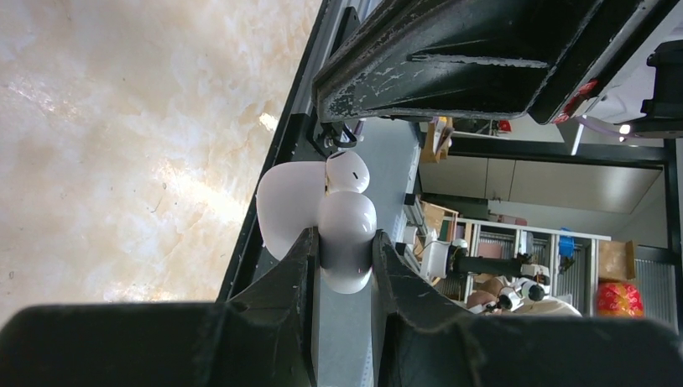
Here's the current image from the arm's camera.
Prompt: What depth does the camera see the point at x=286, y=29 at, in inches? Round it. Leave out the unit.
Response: 14

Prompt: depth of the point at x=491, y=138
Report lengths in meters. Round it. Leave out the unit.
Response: 4.46

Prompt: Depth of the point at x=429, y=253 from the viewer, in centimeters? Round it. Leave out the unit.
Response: 108

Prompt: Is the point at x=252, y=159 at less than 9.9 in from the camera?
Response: No

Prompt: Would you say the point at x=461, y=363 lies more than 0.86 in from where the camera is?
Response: Yes

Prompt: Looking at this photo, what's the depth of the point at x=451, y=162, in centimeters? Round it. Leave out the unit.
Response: 469

